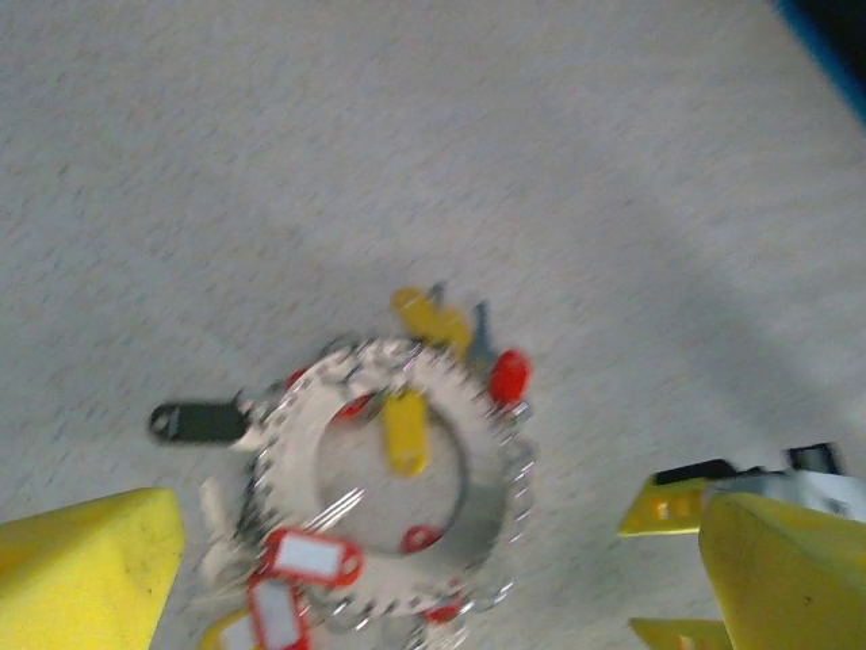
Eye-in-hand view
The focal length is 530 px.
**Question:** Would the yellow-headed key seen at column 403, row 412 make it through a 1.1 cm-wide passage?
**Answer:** nope

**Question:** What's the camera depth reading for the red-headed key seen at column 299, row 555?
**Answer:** 24.8 cm

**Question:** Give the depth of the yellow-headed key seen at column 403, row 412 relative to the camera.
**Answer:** 29.5 cm

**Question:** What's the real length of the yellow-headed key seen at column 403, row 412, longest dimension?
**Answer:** 4.6 cm

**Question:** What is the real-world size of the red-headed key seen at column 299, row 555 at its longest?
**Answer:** 4.8 cm

